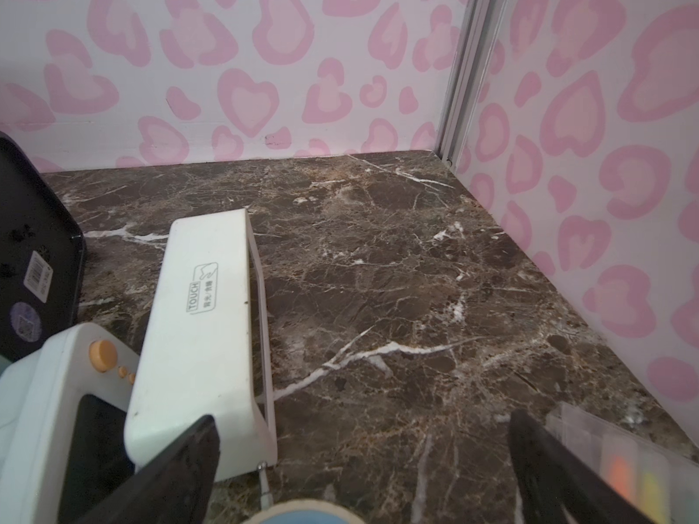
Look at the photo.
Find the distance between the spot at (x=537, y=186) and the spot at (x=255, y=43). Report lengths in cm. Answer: 37.2
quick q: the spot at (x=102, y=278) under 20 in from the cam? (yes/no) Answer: yes
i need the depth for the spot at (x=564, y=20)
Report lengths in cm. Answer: 28.9
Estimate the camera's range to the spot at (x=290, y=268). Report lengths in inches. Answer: 10.4
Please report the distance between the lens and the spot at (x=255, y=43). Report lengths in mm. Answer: 351
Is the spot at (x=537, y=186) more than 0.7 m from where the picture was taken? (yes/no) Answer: no
